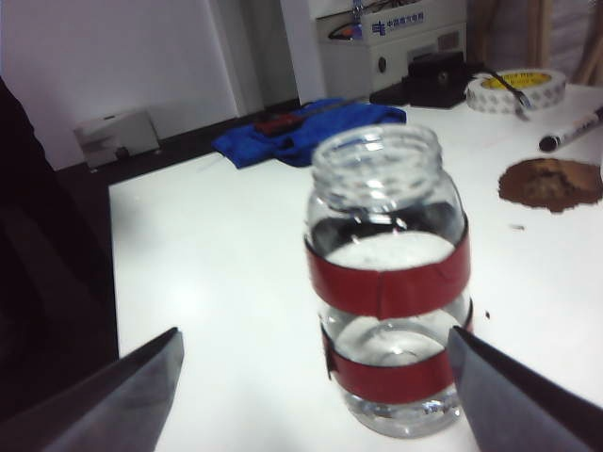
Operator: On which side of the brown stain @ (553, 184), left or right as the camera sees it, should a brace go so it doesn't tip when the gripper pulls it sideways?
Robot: left
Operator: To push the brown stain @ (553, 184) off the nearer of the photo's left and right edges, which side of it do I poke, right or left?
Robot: left
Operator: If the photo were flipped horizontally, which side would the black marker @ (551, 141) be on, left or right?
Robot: left
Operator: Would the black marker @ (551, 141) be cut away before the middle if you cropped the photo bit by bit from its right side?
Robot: yes
